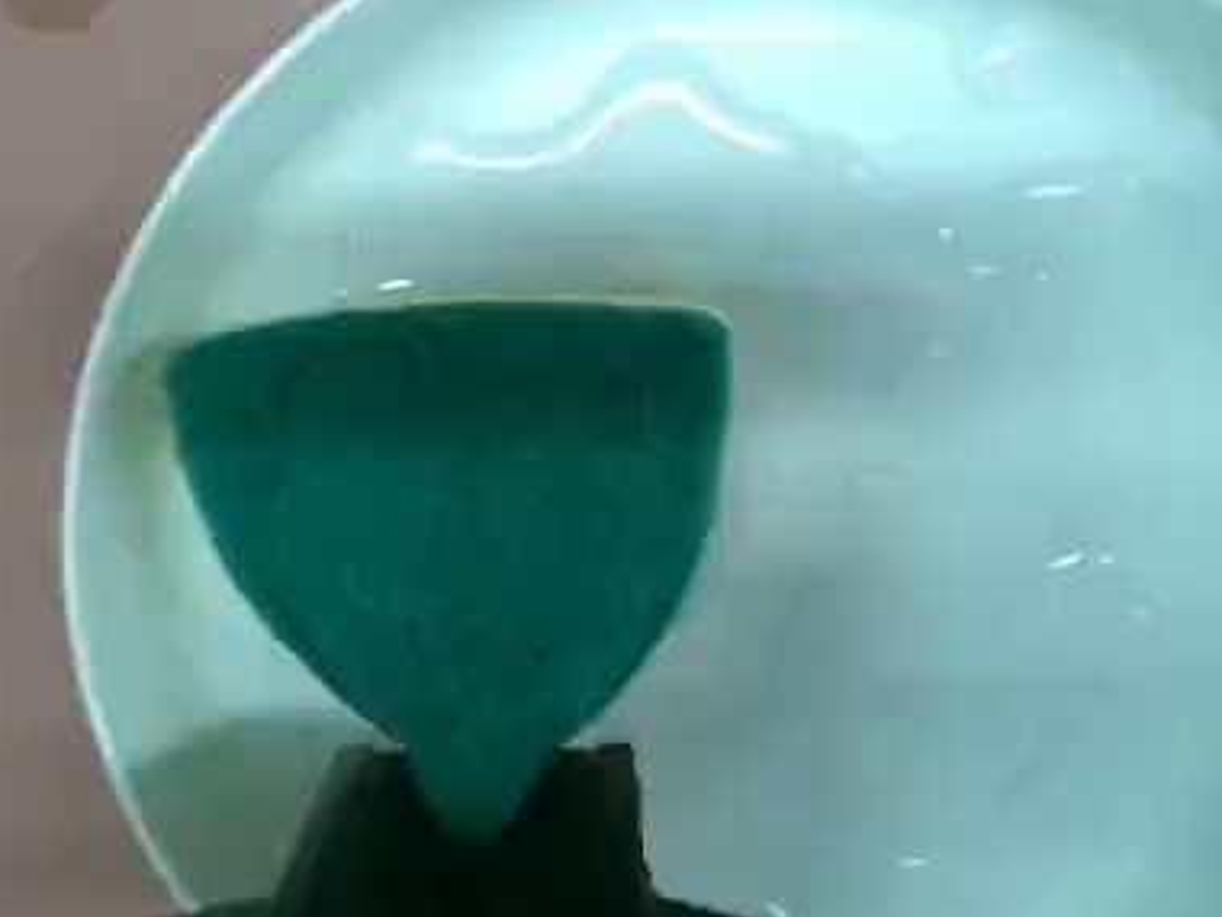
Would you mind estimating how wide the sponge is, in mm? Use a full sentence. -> A gripper closing on the sponge needs an opening of about 50 mm.
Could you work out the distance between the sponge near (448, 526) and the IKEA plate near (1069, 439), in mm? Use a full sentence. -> Measured point to point, the sponge and the IKEA plate are 89 mm apart.
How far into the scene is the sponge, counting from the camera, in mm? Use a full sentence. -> The sponge lies at roughly 131 mm from the camera.
